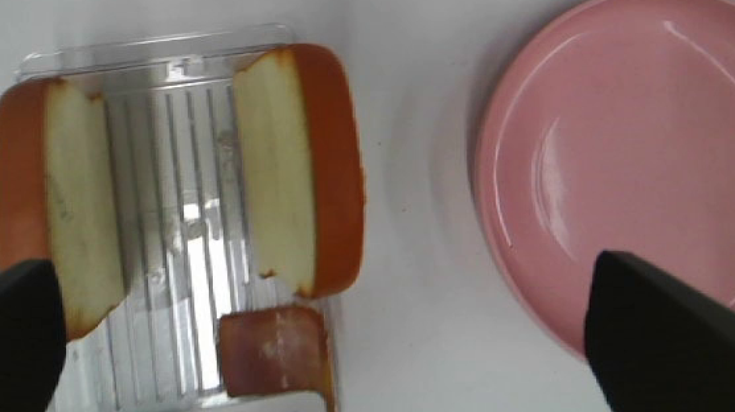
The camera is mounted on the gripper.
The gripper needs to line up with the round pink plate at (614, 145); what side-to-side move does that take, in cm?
Measured sideways from the fingers, the position of the round pink plate is 16.7 centimetres right.

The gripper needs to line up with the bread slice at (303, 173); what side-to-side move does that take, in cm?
Measured sideways from the fingers, the position of the bread slice at (303, 173) is 0.6 centimetres left.

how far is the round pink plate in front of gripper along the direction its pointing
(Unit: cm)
Only counting the approach direction, the round pink plate is forward of the fingertip plane by 24.1 centimetres.

